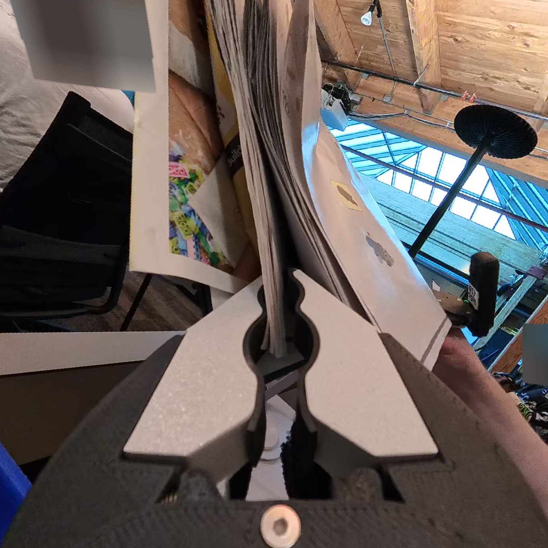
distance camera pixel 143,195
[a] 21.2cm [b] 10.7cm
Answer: b
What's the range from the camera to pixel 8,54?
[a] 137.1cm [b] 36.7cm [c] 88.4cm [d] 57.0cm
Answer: c
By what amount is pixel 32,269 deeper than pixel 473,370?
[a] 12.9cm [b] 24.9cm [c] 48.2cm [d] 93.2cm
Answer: c
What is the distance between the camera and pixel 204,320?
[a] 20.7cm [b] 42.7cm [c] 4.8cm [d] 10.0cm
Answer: d
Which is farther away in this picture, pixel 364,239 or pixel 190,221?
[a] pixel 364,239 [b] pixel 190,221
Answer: a
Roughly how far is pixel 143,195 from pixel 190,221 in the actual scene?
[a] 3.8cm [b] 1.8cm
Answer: b
